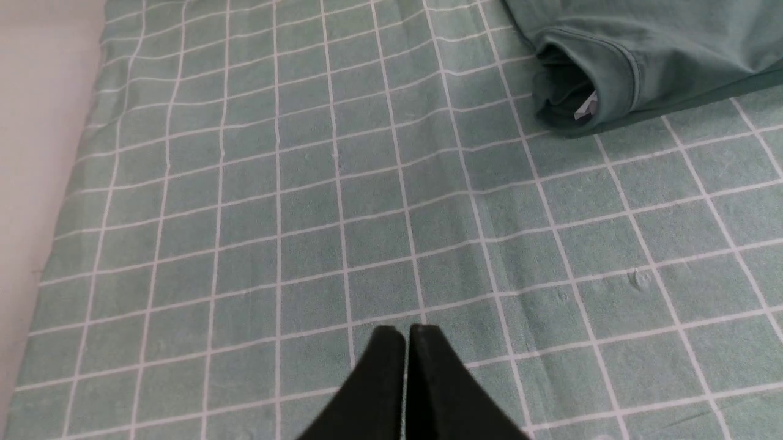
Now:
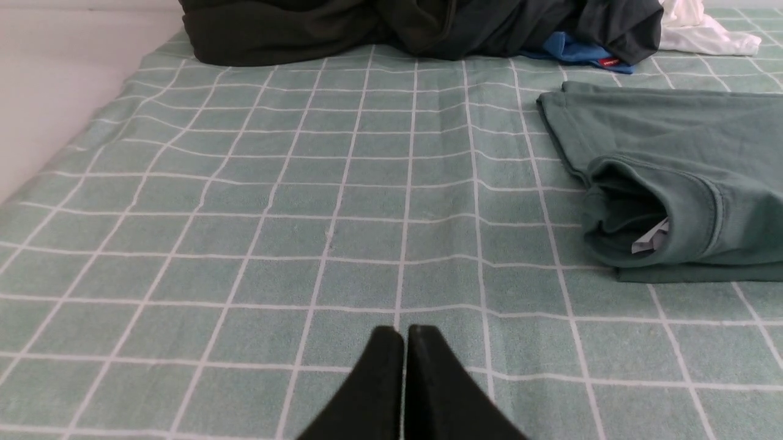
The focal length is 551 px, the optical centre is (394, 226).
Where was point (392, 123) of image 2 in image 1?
[356, 22]
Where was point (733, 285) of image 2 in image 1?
[662, 118]
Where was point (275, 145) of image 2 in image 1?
[261, 76]
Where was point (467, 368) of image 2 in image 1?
[466, 241]
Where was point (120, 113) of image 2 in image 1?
[116, 79]
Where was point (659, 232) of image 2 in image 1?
[593, 102]
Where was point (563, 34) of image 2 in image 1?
out of view
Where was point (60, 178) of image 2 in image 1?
[99, 160]
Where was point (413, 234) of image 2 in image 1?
[402, 137]
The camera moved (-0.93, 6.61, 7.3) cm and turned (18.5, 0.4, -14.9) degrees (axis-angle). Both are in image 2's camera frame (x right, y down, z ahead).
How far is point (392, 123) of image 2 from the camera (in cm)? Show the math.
In image 1: (356, 22)
Lens distortion: small
With the camera's turn undone = (356, 22) rotated by (-18.5, -0.4, 14.9) degrees = (383, 204)
Shift in y = 204 - 123 = 81 px
Pixels from centre = 204 - 226 = -22 px
Depth = (focal length * move down - pixels from centre * move ahead) / shift = (551 * 6.61 - (-22) * 7.3) / 81 = (3642.11 - (-160.6)) / 81 = 3802.71 / 81 = 46.9 cm
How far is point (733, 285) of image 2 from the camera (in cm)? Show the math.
In image 1: (662, 118)
Lens distortion: small
With the camera's turn undone = (662, 118) rotated by (-18.5, -0.4, 14.9) degrees = (655, 368)
Shift in y = 368 - 285 = 83 px
Pixels from centre = 368 - 226 = 142 px
Depth = (focal length * move down - pixels from centre * move ahead) / shift = (551 * 6.61 - 142 * 7.3) / 83 = (3642.11 - 1036.6) / 83 = 2605.51 / 83 = 31.4 cm
